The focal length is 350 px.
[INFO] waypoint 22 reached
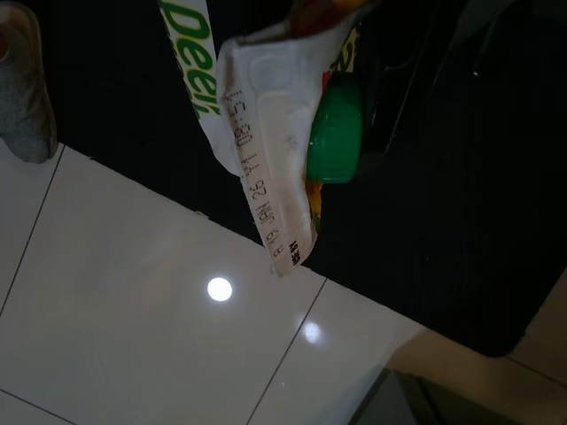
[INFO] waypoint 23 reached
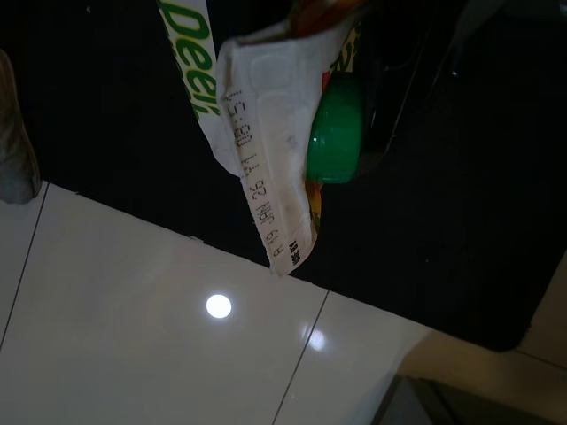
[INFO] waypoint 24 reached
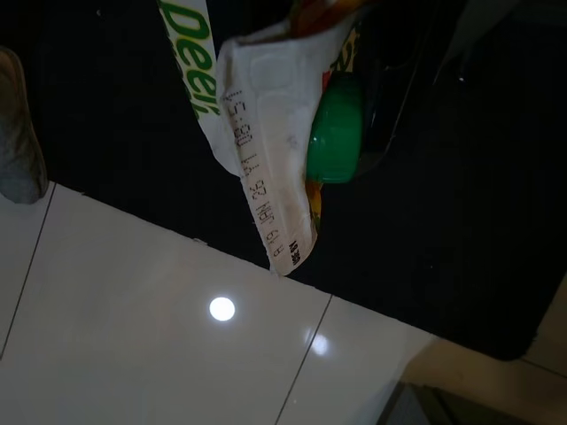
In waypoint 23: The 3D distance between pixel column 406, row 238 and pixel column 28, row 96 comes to 761 millimetres.
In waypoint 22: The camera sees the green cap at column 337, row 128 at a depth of 73 millimetres.
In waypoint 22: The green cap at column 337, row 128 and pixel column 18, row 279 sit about 876 millimetres from each other.
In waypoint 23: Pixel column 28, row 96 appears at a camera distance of 630 millimetres.
